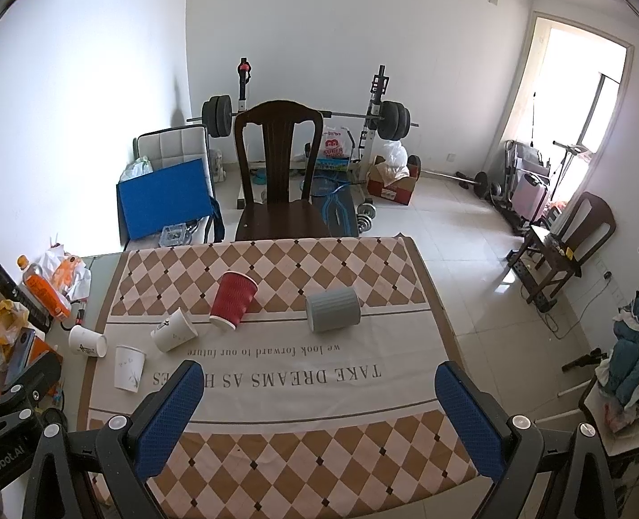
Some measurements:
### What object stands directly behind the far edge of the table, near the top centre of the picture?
A dark wooden chair

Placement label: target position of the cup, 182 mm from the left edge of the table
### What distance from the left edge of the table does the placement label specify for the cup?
The label specifies 182 mm from the left edge of the table.

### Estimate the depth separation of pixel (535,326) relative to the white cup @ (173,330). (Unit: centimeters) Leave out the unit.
102.7

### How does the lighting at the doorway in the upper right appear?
The doorway is very bright and overexposed.

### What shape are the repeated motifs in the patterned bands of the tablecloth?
Diamonds

